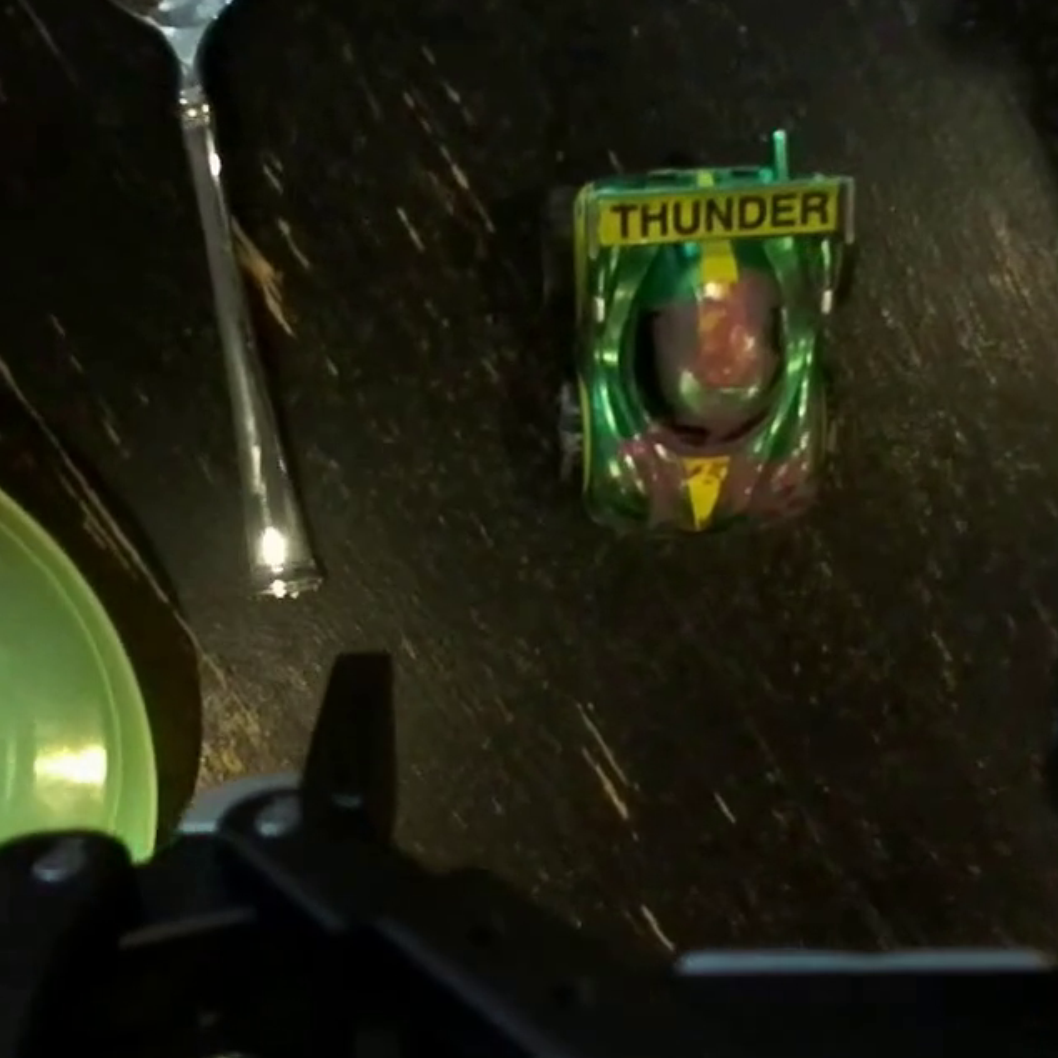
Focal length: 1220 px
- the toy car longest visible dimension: 7.5 cm
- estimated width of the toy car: 4.9 cm
